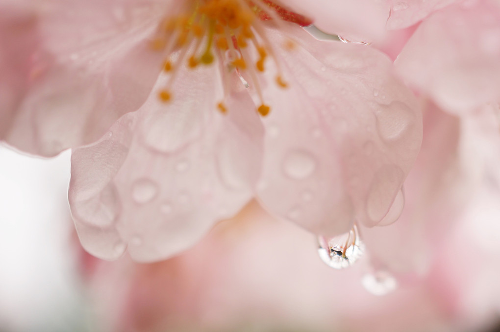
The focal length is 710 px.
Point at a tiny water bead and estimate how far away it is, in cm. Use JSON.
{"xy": [341, 249], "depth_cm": 5.2}
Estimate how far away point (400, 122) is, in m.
0.049
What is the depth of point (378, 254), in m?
0.059
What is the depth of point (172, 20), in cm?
5.0
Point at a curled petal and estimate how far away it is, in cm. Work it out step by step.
Location: (336, 135)
Opposite edges: (333, 234), (336, 42)
Apparent span = sqrt((336 - 333)^2 + (234 - 42)^2) = 192 px
Actual span ≈ 1.3 cm
Depth = focal length * actual span / apparent span = 710 * 1.3 / 192 = 4.8 cm
